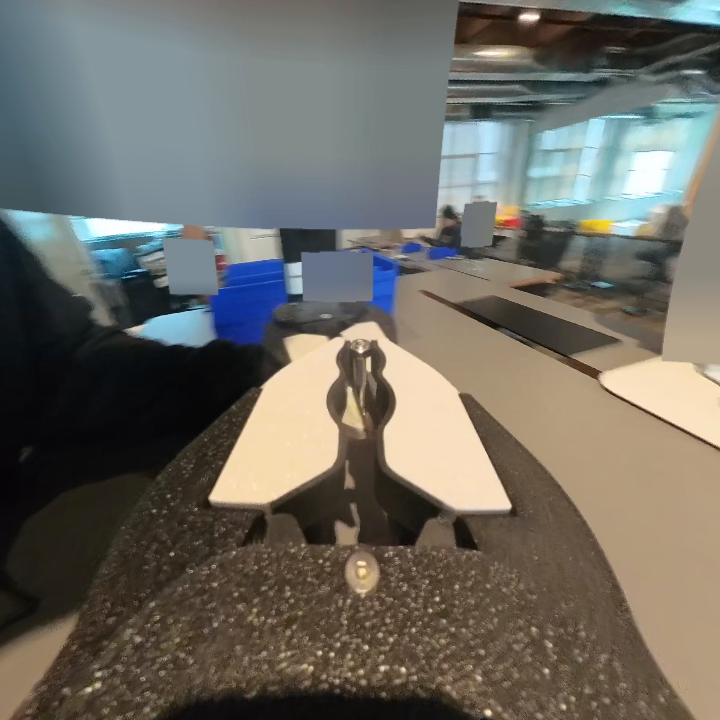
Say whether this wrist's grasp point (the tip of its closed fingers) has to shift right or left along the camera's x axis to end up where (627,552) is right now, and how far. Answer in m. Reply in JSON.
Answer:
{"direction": "right", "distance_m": 0.157}

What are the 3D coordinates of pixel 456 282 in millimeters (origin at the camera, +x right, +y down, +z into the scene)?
(232, -187, 727)

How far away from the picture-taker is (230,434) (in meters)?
0.077

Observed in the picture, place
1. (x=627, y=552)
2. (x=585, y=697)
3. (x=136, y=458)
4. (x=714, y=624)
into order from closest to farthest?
(x=585, y=697)
(x=714, y=624)
(x=627, y=552)
(x=136, y=458)

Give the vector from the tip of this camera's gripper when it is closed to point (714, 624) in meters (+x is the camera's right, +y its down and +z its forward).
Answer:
(0.171, 0.138, 0.003)

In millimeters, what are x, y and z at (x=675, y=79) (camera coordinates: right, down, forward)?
(4923, -4373, 4707)

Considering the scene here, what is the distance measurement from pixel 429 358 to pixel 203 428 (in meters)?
0.278

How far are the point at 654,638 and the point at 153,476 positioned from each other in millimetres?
337

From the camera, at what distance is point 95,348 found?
0.908ft

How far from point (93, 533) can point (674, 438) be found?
1.493ft

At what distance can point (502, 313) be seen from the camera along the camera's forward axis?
1.724ft

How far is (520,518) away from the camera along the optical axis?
2.37 inches

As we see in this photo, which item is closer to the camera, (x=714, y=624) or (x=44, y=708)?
(x=44, y=708)

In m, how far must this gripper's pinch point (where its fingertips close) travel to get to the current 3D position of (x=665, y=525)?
0.227

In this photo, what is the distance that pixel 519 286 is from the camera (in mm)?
2556

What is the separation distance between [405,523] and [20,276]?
34.0 cm

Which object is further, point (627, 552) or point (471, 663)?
point (627, 552)

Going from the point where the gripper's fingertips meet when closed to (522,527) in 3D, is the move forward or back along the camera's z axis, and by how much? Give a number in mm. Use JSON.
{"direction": "back", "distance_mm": 85}

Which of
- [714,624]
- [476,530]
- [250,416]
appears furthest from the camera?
[714,624]

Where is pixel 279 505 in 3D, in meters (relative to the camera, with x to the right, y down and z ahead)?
(-0.017, 0.030, 0.063)

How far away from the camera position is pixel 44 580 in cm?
19.0

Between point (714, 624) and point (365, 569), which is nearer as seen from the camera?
point (365, 569)

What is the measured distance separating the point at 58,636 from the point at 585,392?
440 mm

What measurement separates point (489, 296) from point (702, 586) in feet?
1.718

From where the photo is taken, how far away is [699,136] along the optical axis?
15.911ft

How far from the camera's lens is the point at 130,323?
244.6cm

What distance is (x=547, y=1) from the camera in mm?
2357
